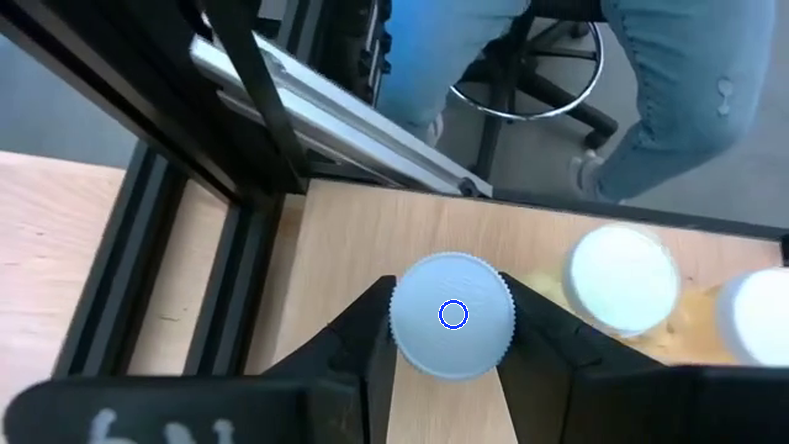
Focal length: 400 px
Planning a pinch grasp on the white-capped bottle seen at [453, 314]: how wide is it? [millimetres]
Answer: 26 mm
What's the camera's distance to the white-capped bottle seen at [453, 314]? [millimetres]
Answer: 84 mm
